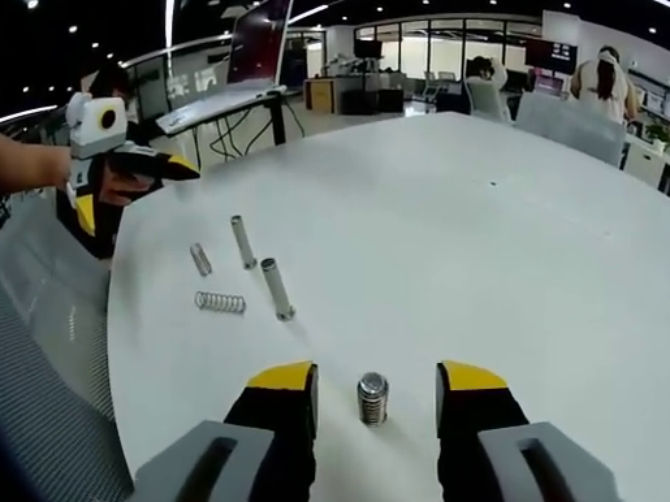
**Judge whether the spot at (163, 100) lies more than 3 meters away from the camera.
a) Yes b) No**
a) Yes

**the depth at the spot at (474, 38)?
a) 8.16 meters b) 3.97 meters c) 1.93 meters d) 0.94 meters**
b) 3.97 meters

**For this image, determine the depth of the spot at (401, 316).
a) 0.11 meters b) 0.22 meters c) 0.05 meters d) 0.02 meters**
b) 0.22 meters

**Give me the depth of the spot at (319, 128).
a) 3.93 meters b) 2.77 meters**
a) 3.93 meters

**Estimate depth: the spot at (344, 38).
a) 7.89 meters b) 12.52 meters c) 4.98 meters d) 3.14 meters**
c) 4.98 meters

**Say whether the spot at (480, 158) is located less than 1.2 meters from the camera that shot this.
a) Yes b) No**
a) Yes

